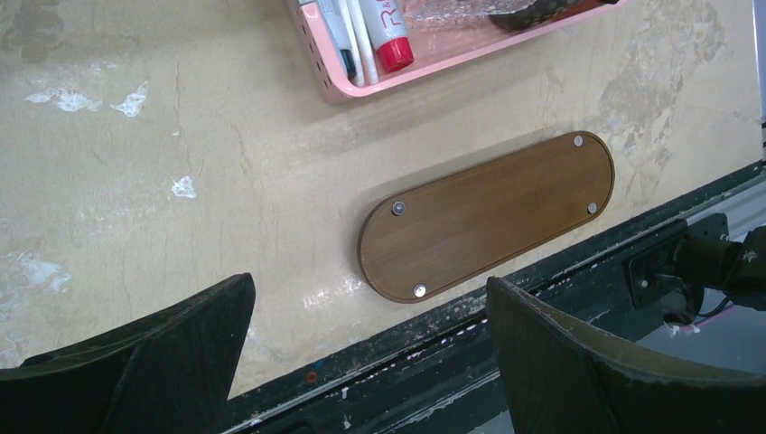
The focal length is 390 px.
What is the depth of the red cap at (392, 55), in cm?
31.9
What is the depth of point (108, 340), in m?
0.085
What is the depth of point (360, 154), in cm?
35.4
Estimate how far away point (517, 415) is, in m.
0.112
